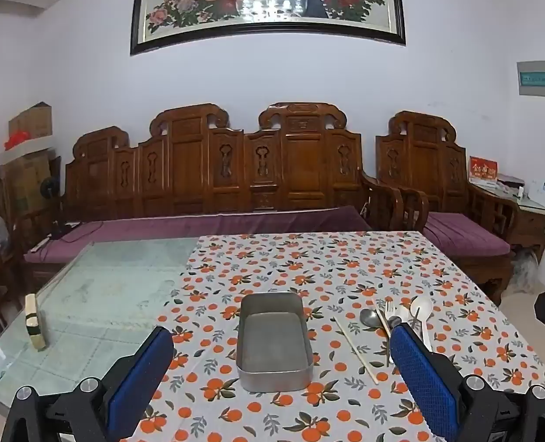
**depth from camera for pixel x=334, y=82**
4.9 ft

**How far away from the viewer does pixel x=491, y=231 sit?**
4.0 ft

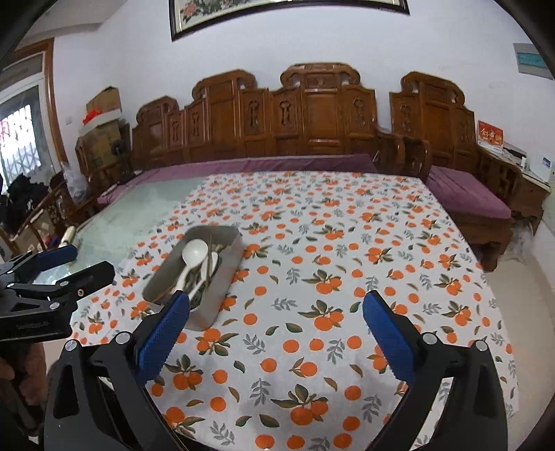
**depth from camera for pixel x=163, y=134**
5.0 ft

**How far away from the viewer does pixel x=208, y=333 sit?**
0.9 ft

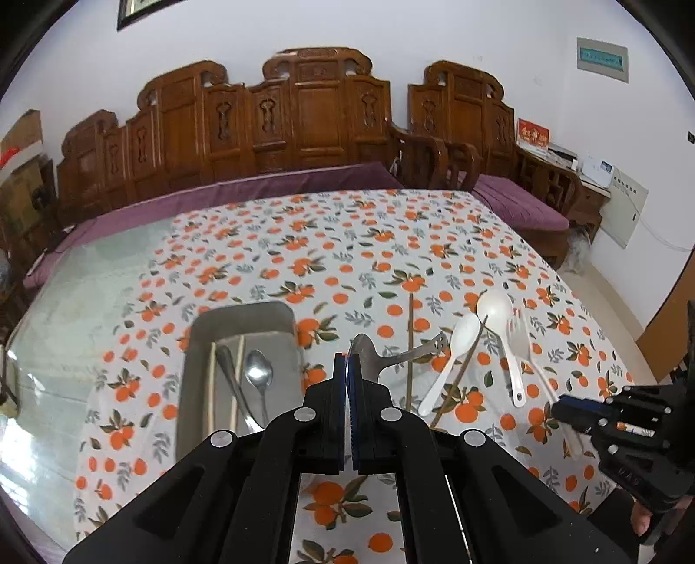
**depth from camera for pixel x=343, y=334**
1.1 ft

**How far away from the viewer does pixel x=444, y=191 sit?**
2.3 ft

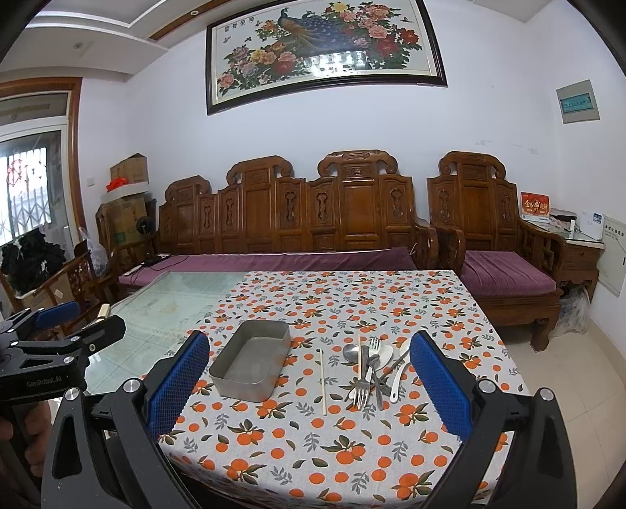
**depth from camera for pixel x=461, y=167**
4.4 ft

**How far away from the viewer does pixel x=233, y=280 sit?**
3.2 ft

